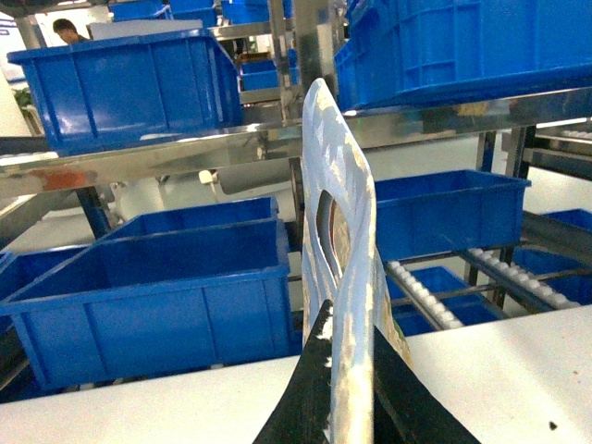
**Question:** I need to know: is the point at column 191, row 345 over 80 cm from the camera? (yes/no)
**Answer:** No.

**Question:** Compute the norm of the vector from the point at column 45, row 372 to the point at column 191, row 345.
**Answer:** About 24.7 cm.

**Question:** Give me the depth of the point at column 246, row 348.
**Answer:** Estimated at 63.6 cm.

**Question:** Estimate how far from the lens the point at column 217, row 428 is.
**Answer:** About 48.8 cm.

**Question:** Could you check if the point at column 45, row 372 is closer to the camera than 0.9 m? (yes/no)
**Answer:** Yes.

